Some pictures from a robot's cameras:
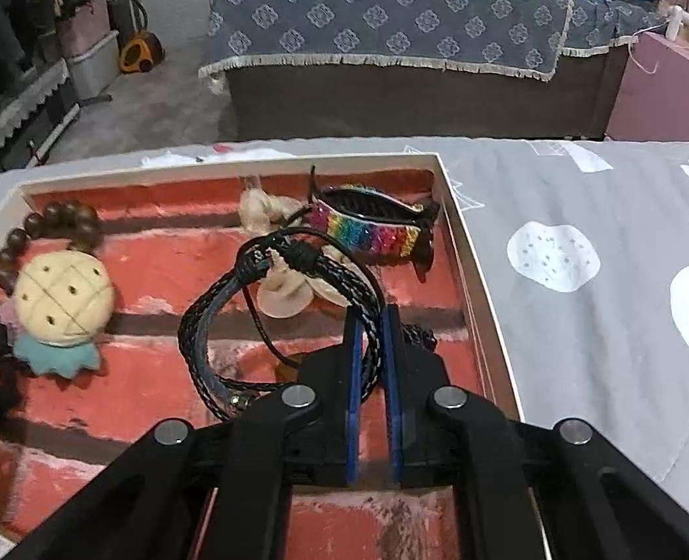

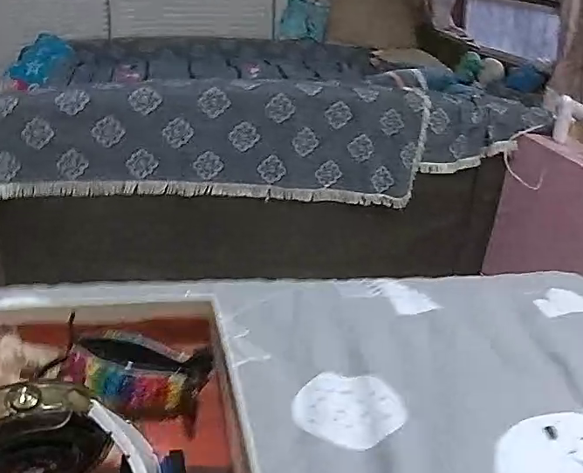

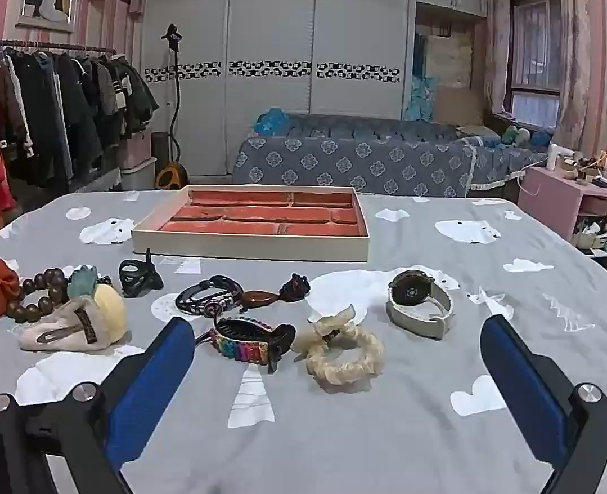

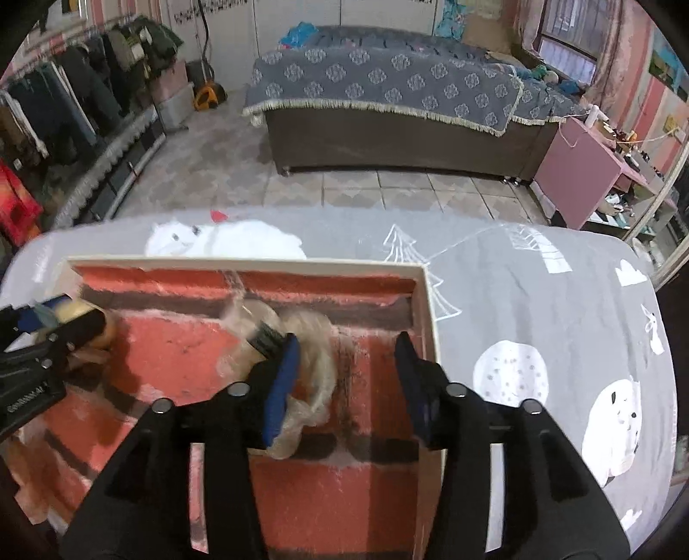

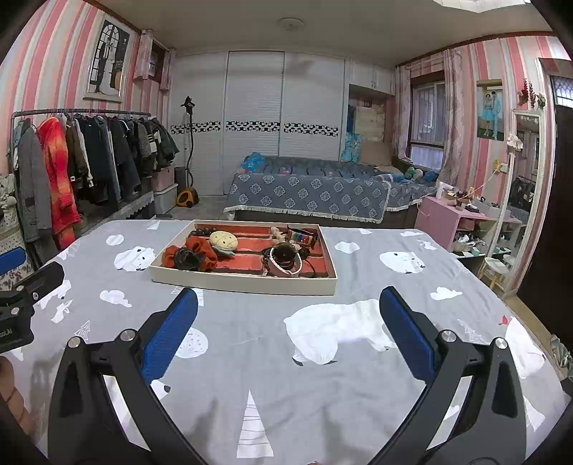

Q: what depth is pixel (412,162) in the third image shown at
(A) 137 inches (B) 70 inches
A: B
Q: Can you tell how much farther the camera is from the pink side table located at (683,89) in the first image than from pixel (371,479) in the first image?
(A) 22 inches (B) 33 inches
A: B
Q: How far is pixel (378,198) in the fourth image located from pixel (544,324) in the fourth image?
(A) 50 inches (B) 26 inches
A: A
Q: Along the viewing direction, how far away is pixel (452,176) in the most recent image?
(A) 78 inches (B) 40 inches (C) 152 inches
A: A
